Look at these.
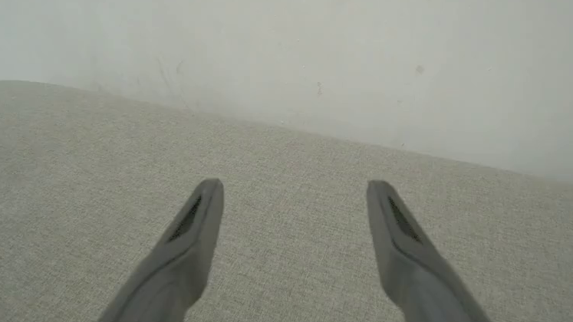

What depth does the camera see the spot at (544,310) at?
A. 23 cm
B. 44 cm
A

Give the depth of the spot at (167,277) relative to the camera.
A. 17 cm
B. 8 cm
B

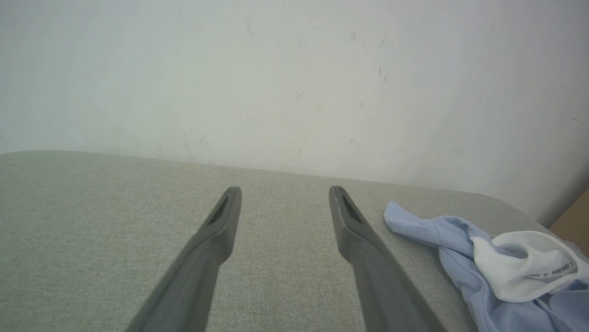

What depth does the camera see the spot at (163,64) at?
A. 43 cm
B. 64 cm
A

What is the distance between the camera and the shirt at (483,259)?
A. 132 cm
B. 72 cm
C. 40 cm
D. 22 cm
D

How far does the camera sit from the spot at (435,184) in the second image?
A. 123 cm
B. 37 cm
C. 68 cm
C

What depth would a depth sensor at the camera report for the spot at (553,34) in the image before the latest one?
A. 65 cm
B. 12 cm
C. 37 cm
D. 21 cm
C

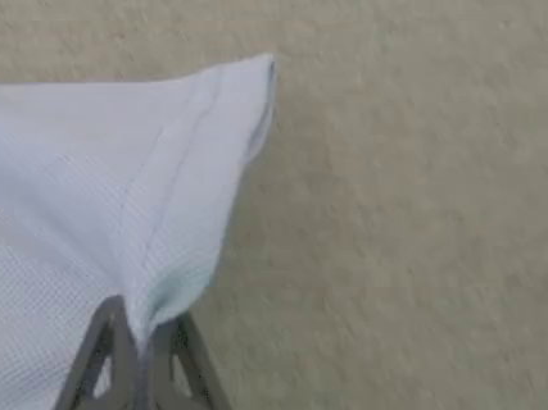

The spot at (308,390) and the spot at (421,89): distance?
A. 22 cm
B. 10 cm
B

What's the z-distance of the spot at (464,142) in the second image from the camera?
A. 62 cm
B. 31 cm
A

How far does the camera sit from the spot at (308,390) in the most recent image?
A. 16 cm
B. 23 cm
A

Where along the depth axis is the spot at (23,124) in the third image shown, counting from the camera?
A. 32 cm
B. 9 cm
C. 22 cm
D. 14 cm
D

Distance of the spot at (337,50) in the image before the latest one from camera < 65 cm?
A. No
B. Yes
B

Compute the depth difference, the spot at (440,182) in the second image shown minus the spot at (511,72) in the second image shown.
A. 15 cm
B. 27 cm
A

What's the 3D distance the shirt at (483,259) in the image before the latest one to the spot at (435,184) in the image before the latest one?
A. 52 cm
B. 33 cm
A

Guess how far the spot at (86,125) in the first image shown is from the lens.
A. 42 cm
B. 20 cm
A

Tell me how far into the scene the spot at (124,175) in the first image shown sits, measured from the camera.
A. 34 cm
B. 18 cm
A

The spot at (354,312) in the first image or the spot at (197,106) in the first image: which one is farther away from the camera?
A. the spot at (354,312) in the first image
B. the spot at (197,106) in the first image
B

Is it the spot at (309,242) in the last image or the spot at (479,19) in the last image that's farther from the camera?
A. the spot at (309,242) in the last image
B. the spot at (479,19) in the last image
B

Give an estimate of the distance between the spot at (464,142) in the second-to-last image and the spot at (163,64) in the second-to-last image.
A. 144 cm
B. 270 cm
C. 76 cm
C

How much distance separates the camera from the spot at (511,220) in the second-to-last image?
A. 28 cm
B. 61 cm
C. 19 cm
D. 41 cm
D

